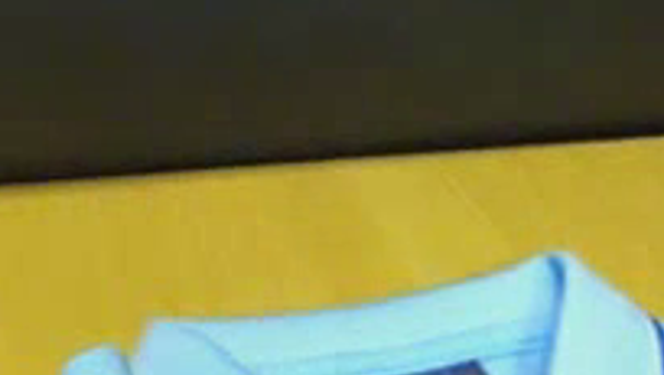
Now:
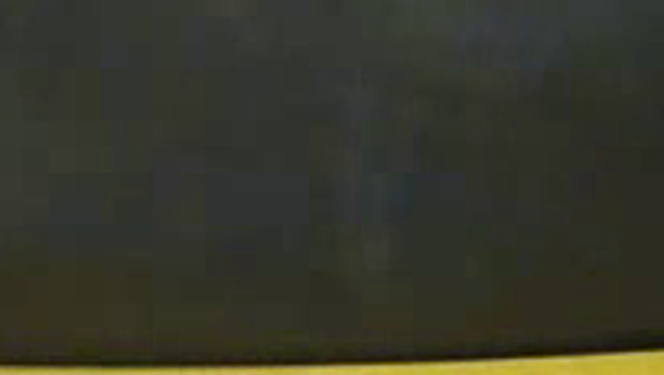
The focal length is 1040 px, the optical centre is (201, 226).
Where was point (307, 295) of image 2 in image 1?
[341, 67]
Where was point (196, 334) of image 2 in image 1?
[165, 135]
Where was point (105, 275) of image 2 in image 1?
[8, 54]
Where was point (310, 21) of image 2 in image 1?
out of view
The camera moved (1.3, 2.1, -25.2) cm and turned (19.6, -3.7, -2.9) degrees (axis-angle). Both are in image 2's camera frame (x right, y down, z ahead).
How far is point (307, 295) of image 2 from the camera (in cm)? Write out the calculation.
Match in image 1: (341, 67)
Lens distortion: too large to triangulate
Depth ≈ 63.5 cm
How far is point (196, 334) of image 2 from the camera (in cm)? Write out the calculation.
Match in image 1: (165, 135)
Lens distortion: too large to triangulate
Depth ≈ 63.6 cm
